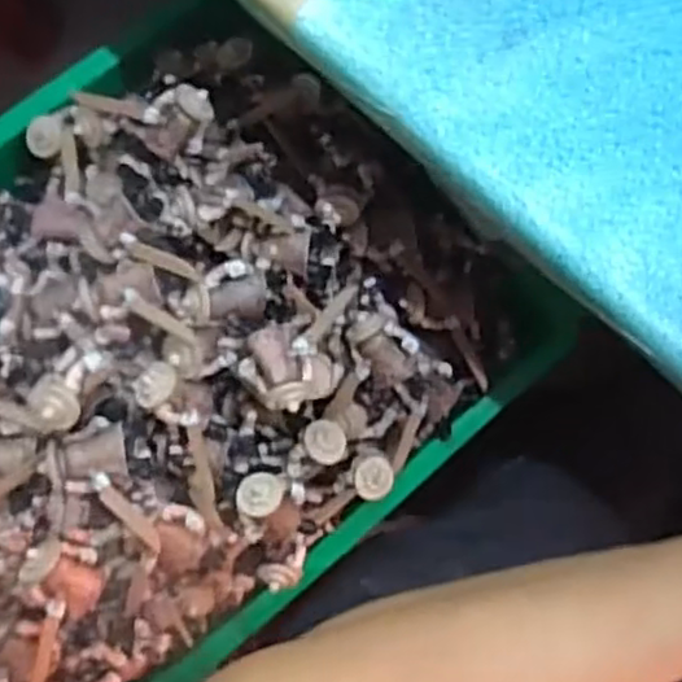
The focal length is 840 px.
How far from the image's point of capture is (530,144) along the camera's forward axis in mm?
387

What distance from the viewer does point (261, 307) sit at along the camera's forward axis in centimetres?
50.1

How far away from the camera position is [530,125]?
1.272ft

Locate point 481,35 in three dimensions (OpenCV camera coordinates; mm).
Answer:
(67, -145, 386)

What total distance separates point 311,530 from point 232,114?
0.274 m

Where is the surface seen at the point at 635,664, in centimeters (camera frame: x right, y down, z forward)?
(10.5, 11.3, 30.9)

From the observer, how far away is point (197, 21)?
594 millimetres

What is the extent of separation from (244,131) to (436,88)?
0.185 m

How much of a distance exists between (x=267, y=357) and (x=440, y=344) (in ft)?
0.482

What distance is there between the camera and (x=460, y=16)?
386 mm

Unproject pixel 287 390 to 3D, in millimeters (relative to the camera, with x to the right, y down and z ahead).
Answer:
(-30, 26, 478)

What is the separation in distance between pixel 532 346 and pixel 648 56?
25.3 cm

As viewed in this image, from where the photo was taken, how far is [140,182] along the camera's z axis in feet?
1.607

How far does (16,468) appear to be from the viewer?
0.496 metres

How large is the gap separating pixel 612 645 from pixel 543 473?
31.3 centimetres

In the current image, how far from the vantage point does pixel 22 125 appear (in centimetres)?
56.7

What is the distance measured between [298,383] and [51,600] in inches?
7.35

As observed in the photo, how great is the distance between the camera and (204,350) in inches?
19.61
